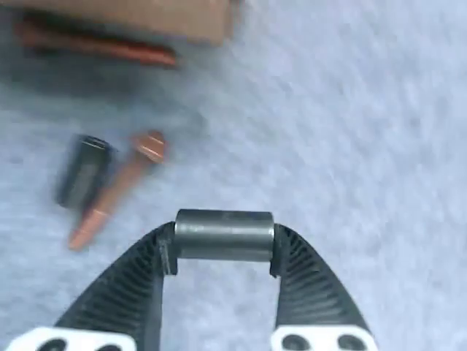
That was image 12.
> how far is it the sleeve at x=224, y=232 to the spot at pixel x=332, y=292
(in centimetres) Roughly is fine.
Straight line: 4 cm.
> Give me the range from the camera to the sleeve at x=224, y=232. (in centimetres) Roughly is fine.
The camera is 11 cm from the sleeve at x=224, y=232.
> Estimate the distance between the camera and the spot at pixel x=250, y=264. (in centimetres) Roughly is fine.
Depth: 18 cm.
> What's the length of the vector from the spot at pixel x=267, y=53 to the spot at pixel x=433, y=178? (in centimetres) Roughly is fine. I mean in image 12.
Approximately 11 cm.
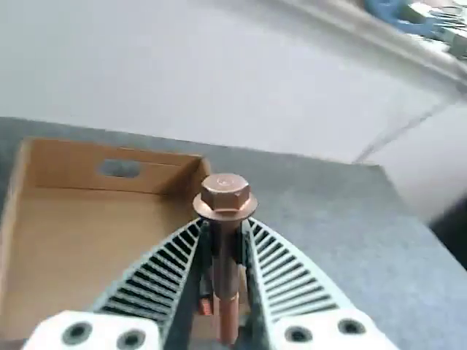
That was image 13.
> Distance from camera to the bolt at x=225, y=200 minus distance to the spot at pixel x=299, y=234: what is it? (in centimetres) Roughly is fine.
My estimate is -36 cm.
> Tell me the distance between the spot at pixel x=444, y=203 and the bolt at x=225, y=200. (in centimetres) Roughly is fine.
Straight line: 118 cm.
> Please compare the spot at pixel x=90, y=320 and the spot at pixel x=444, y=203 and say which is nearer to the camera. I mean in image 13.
Going with the spot at pixel x=90, y=320.
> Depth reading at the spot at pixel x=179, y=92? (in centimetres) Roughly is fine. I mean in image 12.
Maybe 17 cm.
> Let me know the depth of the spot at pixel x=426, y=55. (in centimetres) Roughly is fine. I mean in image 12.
The depth is 16 cm.
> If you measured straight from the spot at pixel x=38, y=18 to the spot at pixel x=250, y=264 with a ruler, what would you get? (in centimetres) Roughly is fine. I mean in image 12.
Roughly 16 cm in a straight line.
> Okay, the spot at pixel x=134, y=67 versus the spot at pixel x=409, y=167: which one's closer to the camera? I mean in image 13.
It looks like the spot at pixel x=134, y=67 is nearer.
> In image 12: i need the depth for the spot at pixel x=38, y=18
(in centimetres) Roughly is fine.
Depth: 15 cm.
